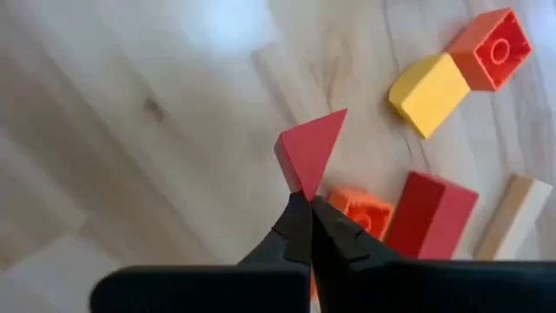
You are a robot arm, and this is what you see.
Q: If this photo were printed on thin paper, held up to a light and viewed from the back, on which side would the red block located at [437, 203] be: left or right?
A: Left
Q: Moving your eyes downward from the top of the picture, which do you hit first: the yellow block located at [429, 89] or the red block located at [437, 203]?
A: The yellow block
